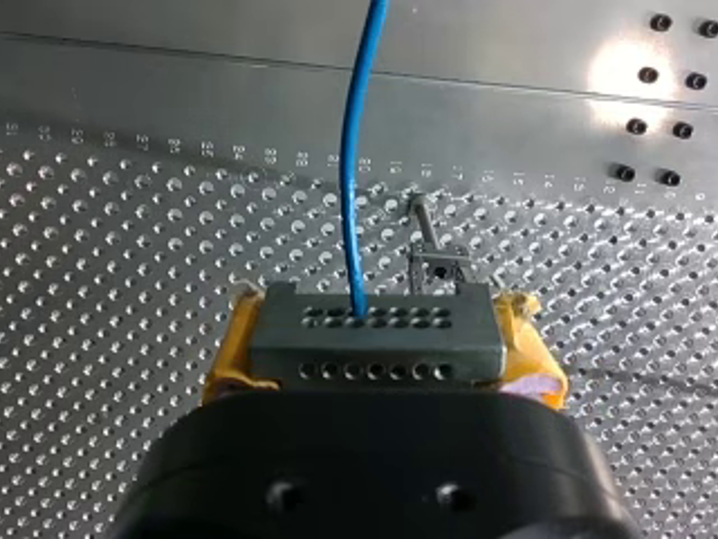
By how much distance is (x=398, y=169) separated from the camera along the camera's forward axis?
1.493 ft

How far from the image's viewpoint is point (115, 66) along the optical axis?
0.44m

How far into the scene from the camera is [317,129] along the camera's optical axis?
447mm

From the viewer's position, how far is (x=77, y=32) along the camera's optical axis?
43.2cm

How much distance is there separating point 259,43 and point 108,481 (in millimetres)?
359

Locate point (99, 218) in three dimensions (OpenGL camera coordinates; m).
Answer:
(-0.178, 0.035, -0.473)

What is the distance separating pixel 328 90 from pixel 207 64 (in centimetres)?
7.8

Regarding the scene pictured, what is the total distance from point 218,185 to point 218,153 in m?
0.02

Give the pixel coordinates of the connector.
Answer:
[371, 331]

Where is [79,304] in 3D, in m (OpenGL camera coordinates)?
(-0.201, -0.025, -0.495)

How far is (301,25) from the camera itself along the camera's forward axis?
1.400 ft

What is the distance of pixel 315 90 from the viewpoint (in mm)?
440

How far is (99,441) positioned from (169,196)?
0.688 feet

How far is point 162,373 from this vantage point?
512 millimetres

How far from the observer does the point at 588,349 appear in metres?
0.50
